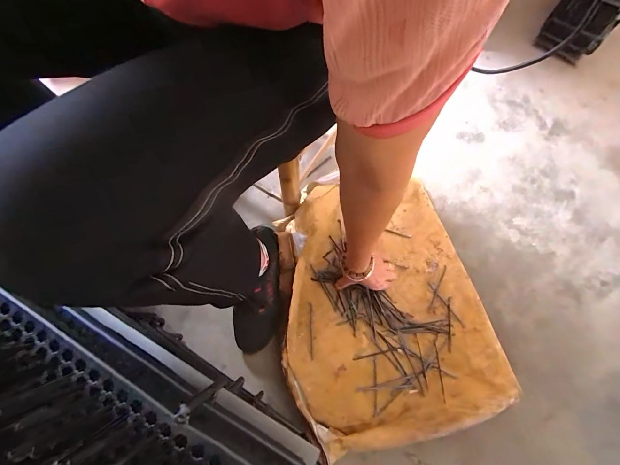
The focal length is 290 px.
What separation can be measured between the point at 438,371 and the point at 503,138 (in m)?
0.619

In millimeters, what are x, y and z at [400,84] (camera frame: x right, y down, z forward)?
(50, -81, 161)

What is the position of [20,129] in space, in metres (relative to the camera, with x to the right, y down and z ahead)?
(-0.179, -0.063, 0.180)

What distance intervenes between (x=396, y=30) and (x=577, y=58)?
109.4 centimetres

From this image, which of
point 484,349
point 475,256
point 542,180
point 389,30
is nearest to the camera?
point 389,30

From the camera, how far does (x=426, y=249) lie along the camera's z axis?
65.8cm

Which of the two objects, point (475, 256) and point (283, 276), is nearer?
point (283, 276)

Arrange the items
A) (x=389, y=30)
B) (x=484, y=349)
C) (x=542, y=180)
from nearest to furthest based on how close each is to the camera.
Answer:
(x=389, y=30) → (x=484, y=349) → (x=542, y=180)

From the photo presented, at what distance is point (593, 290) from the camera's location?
0.668 m

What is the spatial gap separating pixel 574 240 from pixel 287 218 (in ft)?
2.238

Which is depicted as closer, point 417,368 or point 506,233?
point 417,368

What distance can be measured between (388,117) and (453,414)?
0.544m

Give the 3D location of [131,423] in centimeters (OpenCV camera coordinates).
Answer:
(-11.0, 11.8, 18.1)

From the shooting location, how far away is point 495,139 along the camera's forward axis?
2.545ft

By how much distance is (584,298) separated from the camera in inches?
25.02

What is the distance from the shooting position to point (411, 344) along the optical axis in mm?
596

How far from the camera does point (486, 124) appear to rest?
2.596 feet

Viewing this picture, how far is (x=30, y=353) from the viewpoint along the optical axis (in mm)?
194

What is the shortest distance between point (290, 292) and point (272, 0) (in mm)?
464

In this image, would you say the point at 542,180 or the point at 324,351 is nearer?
the point at 324,351

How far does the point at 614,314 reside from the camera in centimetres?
63.6

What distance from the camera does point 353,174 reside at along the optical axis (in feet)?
1.061

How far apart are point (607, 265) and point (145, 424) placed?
36.99 inches
